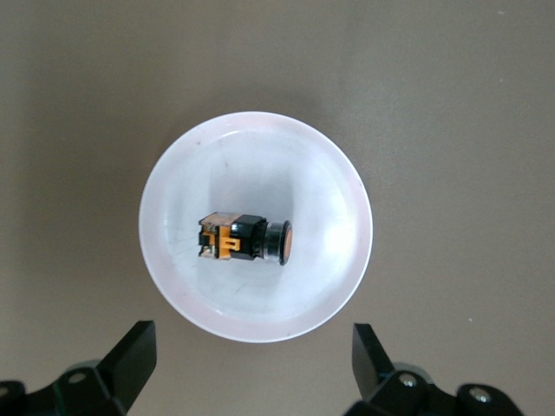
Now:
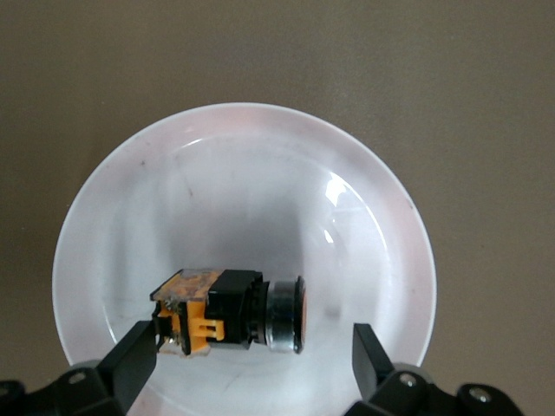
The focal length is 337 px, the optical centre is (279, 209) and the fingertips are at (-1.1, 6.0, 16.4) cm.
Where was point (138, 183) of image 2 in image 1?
[194, 155]
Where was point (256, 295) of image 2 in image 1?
[260, 228]
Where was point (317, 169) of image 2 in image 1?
[307, 157]
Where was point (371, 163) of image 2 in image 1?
[340, 157]
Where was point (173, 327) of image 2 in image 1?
[209, 242]
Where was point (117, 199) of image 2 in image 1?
[181, 164]
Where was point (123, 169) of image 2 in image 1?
[186, 146]
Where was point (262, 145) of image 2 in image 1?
[273, 138]
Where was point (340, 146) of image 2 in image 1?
[322, 144]
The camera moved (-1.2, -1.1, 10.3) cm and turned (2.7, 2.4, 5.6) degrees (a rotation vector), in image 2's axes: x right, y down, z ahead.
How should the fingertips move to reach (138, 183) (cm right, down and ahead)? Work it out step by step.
Match in image 1: (194, 155)
Lens distortion: small
Corrected for the turn = (194, 155) rotated by (-2.7, -2.4, -5.6) degrees = (175, 180)
Disparity in x = 175 − 138 = 37 px
Pixels from centre = 175 − 279 = -104 px
Depth = (focal length × move right − pixels from centre × move ahead) ÷ disparity = (337 × (-1.2) − (-104) × 10.3) ÷ 37 = (-404.4 − (-1071.2)) ÷ 37 = 666.8 ÷ 37 = 18.0 cm
Right of the camera = (x − centre x) × depth ÷ focal length = (138 − 279) × 18.0 ÷ 337 = -7.5 cm
Down from the camera = (y − centre y) × depth ÷ focal length = (183 − 209) × 18.0 ÷ 337 = -1.4 cm
Offset = (right, down, depth) − fingertips = (-7.5, -1.4, 18.0) − (-1.1, 6.0, 16.4) = (-6.4, -7.4, 1.6) cm
Between the fingers? no
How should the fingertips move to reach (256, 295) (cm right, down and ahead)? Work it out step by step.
Match in image 1: (260, 228)
Lens distortion: small
Corrected for the turn = (260, 228) rotated by (-2.7, -2.4, -5.6) degrees = (248, 247)
Disparity in y = 247 − 295 = -48 px
Pixels from centre = 247 − 209 = 38 px
Depth = (focal length × move down − pixels from centre × move ahead) ÷ disparity = (337 × (-1.1) − 38 × 10.3) ÷ (-48) = (-370.7 − 391.4) ÷ (-48) = -762.1 ÷ (-48) = 15.9 cm
Right of the camera = (x − centre x) × depth ÷ focal length = (256 − 279) × 15.9 ÷ 337 = -1.1 cm
Down from the camera = (y − centre y) × depth ÷ focal length = (295 − 209) × 15.9 ÷ 337 = 4.1 cm
Offset = (right, down, depth) − fingertips = (-1.1, 4.1, 15.9) − (-1.1, 6.0, 16.4) = (0.0, -1.9, -0.5) cm
Between the fingers? no
